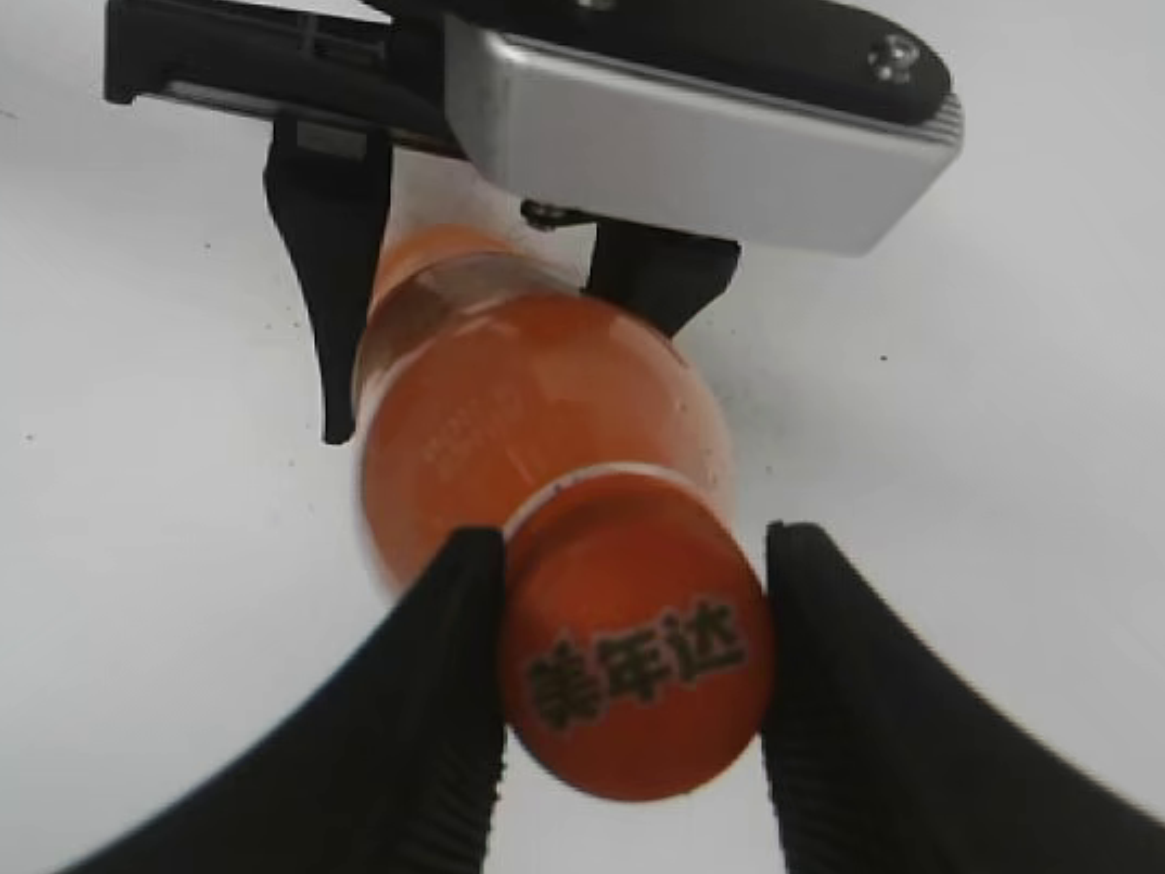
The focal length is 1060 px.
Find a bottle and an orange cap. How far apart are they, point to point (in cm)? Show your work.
Bottle: pixel (530, 410), depth ≈ 13.5 cm
Orange cap: pixel (636, 638), depth ≈ 10.0 cm
Offset in the image plane ≈ 2.5 cm
Depth offset = 13.5 − 10.0 = 3.5 cm
Distance = √(offset in the image plane² + depth offset²) = √(2.5² + 3.5²) = 4.3 cm
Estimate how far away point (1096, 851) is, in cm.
6.4
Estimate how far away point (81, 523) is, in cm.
31.4
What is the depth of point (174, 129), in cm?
30.3
